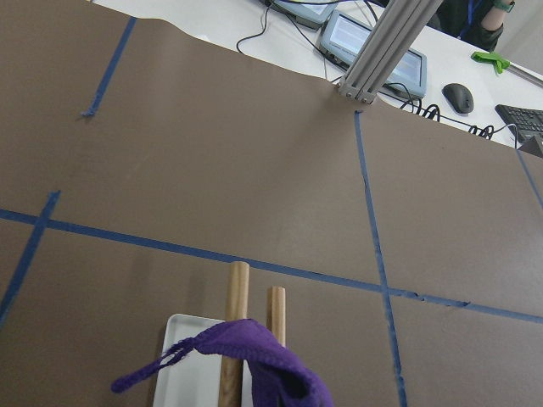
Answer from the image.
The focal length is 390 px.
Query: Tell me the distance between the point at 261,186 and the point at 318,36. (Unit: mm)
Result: 658 mm.
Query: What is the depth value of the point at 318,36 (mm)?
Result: 1027 mm.
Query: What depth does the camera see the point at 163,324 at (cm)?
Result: 38.7 cm.
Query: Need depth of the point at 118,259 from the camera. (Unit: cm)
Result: 40.7 cm.
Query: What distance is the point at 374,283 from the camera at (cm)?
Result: 50.7 cm.
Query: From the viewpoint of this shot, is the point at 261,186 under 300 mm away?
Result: No.
